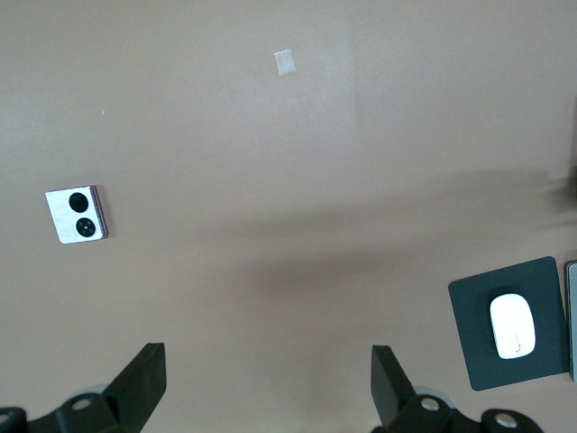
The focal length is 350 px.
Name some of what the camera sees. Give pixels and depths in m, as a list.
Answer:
- white mouse [512, 326]: 0.530 m

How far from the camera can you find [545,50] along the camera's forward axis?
1.506 feet

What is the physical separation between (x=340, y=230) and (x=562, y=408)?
0.481 metres

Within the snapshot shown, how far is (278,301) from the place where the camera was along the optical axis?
0.567 m

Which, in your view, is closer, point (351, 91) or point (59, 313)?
point (351, 91)

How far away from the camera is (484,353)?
563 millimetres

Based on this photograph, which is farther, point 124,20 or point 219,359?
point 219,359

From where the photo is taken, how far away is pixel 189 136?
0.514 meters

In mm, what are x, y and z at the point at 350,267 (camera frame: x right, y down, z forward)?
(92, 73, 546)

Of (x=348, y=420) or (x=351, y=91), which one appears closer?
(x=351, y=91)

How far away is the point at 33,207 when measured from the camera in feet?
1.823

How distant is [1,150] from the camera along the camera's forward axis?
53.7 cm

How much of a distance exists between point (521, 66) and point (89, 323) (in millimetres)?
774

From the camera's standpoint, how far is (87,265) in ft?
1.883

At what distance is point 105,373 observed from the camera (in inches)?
24.41

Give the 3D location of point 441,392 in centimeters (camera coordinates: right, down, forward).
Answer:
(25.4, 29.2, 58.7)

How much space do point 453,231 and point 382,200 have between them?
0.118 m

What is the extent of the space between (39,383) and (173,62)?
2.023 feet
